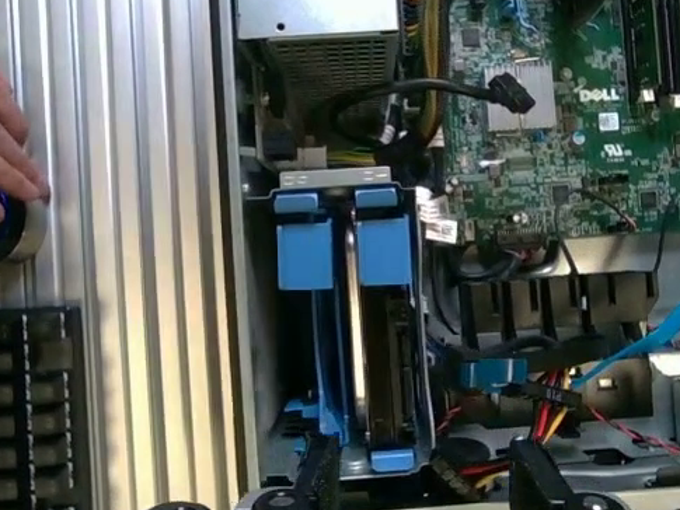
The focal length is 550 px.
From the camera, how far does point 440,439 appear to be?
259mm

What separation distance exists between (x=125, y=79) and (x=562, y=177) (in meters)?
0.307

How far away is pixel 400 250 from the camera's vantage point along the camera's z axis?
0.725 feet

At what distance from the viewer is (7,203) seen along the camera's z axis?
1.190ft

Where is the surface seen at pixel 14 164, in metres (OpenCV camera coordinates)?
(-0.208, -0.058, 0.365)

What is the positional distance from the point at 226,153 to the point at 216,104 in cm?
1.9

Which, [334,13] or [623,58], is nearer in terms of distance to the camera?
[334,13]

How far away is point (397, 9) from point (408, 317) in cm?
12.3

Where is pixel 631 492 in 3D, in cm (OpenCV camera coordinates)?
(11.7, 9.5, 21.4)

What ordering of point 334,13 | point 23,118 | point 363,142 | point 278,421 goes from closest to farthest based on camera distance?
point 334,13 → point 278,421 → point 363,142 → point 23,118

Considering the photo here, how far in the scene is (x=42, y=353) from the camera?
365 mm

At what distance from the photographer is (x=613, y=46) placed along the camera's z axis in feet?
1.152

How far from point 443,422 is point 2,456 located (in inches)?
10.77

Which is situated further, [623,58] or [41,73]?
[41,73]

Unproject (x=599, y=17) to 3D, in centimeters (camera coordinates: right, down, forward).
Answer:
(17.3, -15.9, 35.2)

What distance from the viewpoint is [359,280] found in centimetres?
22.5

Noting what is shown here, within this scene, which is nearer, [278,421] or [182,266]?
[278,421]

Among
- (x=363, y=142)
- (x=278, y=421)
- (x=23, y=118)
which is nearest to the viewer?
(x=278, y=421)

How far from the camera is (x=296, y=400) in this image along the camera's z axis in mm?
262

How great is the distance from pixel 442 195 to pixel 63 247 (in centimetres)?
26.3

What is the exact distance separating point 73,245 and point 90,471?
153 mm

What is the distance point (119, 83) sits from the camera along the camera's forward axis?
39.0 cm

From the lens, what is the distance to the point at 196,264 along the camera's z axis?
1.268 feet
